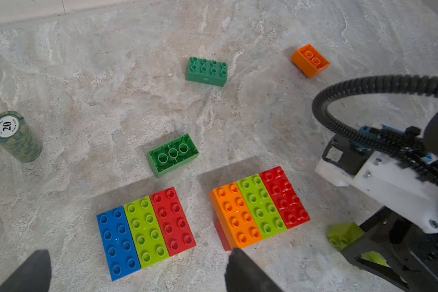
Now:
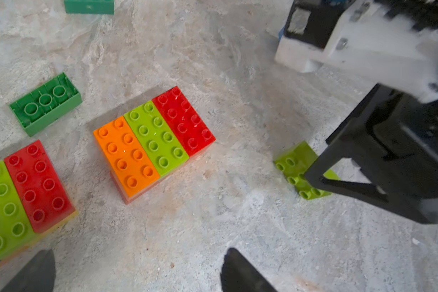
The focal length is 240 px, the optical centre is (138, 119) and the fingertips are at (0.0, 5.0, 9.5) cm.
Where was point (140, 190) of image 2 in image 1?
[247, 246]
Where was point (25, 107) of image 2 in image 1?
[158, 156]
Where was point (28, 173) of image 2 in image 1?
[167, 211]
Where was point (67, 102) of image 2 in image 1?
[189, 158]
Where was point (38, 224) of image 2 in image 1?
[173, 251]
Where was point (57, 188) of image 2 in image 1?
[187, 228]
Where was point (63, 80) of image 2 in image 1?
[187, 140]
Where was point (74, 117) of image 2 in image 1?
[188, 169]
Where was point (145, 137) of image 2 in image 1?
[253, 204]
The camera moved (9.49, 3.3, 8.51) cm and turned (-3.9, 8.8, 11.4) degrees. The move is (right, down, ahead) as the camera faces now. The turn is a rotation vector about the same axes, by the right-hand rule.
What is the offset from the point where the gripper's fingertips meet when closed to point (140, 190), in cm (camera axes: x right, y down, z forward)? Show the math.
In image 1: (247, 246)
Lens distortion: small
Corrected for the turn = (247, 246) rotated by (3.9, -8.8, -11.4) degrees = (222, 201)
Shift in x = 222 - 140 = 82 px
Pixels from centre = 222 - 138 = 84 px
Depth = (focal length * move right - pixels from centre * move ahead) / shift = (240 * 9.49 - 84 * 8.51) / 82 = (2277.6 - 714.84) / 82 = 1562.76 / 82 = 19.1 cm
Right of the camera ≈ 0.1 cm
Down from the camera ≈ 5.2 cm
From the fingertips = (right, down, depth) - fingertips = (0.1, 5.2, 19.1) - (0.0, 5.0, 9.5) = (0.1, 0.2, 9.6) cm
Would the fingertips close on that exact spot? no
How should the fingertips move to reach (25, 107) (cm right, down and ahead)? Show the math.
In image 1: (158, 156)
Lens distortion: small
Corrected for the turn = (158, 156) rotated by (3.9, -8.8, -11.4) degrees = (127, 138)
Shift in x = 127 - 25 = 102 px
Pixels from centre = 127 - 138 = -11 px
Depth = (focal length * move right - pixels from centre * move ahead) / shift = (240 * 9.49 - (-11) * 8.51) / 102 = (2277.6 - (-93.61)) / 102 = 2371.21 / 102 = 23.2 cm
Right of the camera = (x - centre x) * depth / focal length = (25 - 138) * 23.2 / 240 = -10.9 cm
Down from the camera = (y - centre y) * depth / focal length = (107 - 119) * 23.2 / 240 = -1.2 cm
From the fingertips = (right, down, depth) - fingertips = (-10.9, -1.2, 23.2) - (0.0, 5.0, 9.5) = (-10.9, -6.2, 13.7) cm
Would the fingertips close on that exact spot? no
